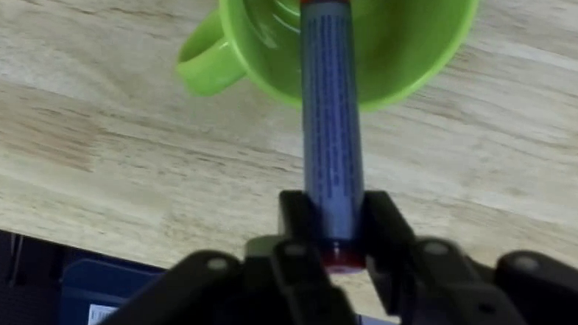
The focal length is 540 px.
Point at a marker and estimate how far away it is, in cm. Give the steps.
Position in the image: (330, 96)
Edges: (302, 96), (357, 94)
Apparent size = sqrt((357 - 302)**2 + (96 - 94)**2) = 55 px
Actual size ~ 1.8 cm
Distance from the camera = focal length * actual size / apparent size = 540 * 1.8 / 55 = 17.7 cm
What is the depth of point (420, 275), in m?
0.119
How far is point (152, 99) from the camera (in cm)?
31.8
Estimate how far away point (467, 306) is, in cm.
9.8
